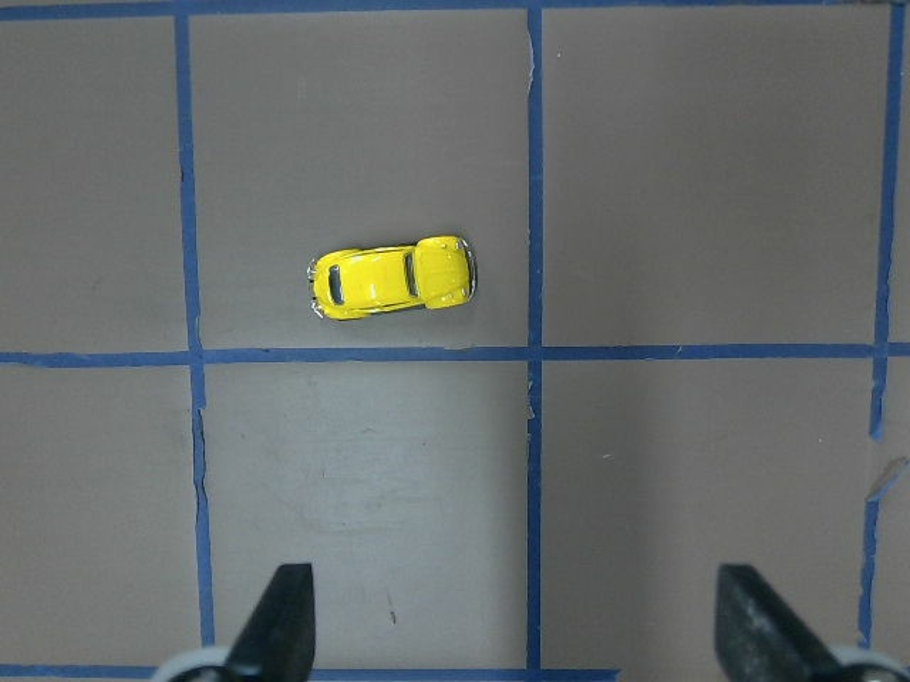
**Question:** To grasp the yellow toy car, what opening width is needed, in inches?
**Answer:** 1.6

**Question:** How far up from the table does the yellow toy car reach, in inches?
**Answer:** 1.2

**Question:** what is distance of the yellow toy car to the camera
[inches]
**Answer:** 17.0

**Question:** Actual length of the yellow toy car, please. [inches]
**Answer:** 4.4

